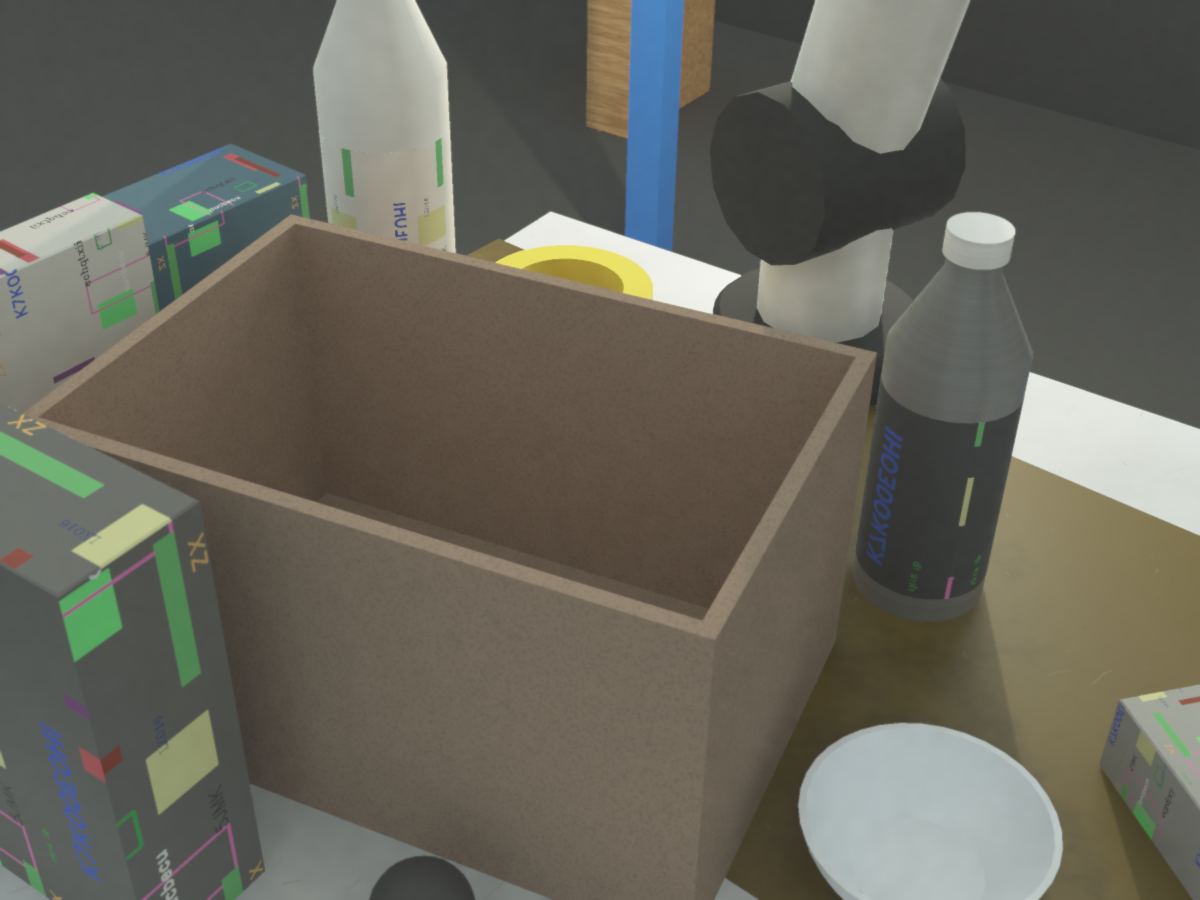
Prompt: Where along the depth axis is the bowl at 927,818, counting from the camera (millimetres)? A rough figure will do.
Response: about 659 mm

Prompt: Which is nearer in depth, the bottle at 944,431 or the surface at 747,50?
Response: the bottle at 944,431

Prompt: What depth does the camera see the surface at 498,186 at (millimetres)? A rough figure will do.
Response: about 2801 mm

Prompt: How far do you reckon the bottle at 944,431 is from the bowl at 927,818 (millimetres)? A rough figure will do.
Response: about 175 mm

Prompt: Estimate, in the real 3D scene, the distance from the surface at 339,212 to the surface at 401,646. Measure in millimetres. A rough figure will do.
Response: about 388 mm

Prompt: When you look at this photo, can you tell me which of the two, the surface at 254,436 or the surface at 401,646, is positioned farther away from the camera that took it?
Response: the surface at 254,436

Prompt: Calculate the distance from the surface at 723,739 to the surface at 254,436. Measure in millimetres. A rough figure will do.
Response: about 317 mm

Prompt: How far does the camera sit from the surface at 723,739 (millimetres)? A rough figure will do.
Response: about 562 mm

